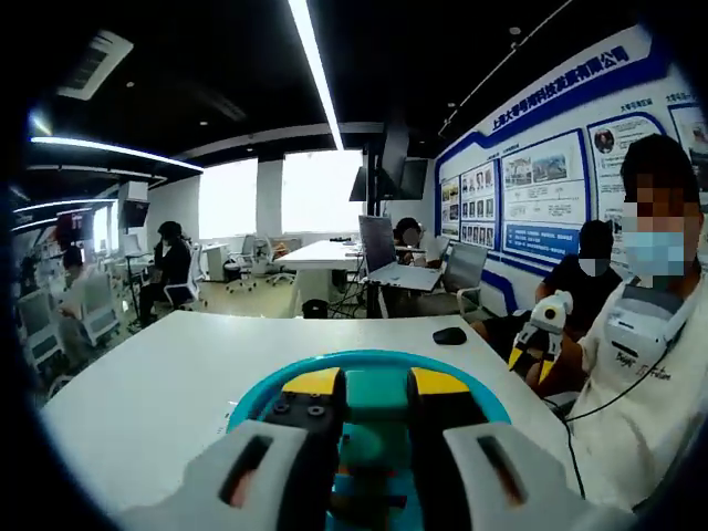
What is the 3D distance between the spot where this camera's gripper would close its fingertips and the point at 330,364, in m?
0.10

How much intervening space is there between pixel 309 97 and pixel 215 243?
3.71m

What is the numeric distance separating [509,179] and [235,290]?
422.3 cm

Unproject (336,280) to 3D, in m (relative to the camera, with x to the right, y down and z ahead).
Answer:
(-0.496, 0.185, 3.450)

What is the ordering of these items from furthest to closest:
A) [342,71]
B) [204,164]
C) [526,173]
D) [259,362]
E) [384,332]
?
[204,164] > [342,71] > [526,173] > [384,332] > [259,362]

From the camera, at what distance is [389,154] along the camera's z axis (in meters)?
0.75

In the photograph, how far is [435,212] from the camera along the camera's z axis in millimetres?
4456

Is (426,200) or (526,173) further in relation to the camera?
(426,200)

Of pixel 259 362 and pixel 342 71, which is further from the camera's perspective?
pixel 342 71

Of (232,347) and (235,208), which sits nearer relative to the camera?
(232,347)

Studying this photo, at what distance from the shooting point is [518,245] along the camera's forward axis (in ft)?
6.31

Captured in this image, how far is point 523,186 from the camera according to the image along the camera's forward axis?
1.74 meters

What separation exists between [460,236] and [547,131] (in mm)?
2178

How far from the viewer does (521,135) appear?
161.0 cm

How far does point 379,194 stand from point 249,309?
7.364 feet

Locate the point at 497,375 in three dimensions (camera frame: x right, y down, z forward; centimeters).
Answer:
(28.9, 24.5, 43.0)

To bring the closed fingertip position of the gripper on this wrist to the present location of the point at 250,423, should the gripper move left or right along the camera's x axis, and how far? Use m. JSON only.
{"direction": "left", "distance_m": 0.036}

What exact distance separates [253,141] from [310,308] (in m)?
3.44

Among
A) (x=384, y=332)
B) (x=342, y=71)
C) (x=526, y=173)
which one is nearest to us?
(x=384, y=332)

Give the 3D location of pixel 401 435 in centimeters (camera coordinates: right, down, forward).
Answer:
(1.5, 8.3, 9.3)

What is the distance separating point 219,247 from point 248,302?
1550 millimetres

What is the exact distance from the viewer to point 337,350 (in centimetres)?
57.8

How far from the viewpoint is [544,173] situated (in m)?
1.41

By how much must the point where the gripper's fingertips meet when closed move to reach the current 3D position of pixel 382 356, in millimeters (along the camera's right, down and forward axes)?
(14, 35, 87)

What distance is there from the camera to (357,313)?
264.0 cm

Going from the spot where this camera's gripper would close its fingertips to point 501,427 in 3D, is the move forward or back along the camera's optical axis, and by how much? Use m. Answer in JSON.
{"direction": "back", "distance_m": 0.074}

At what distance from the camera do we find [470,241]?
9.834 feet
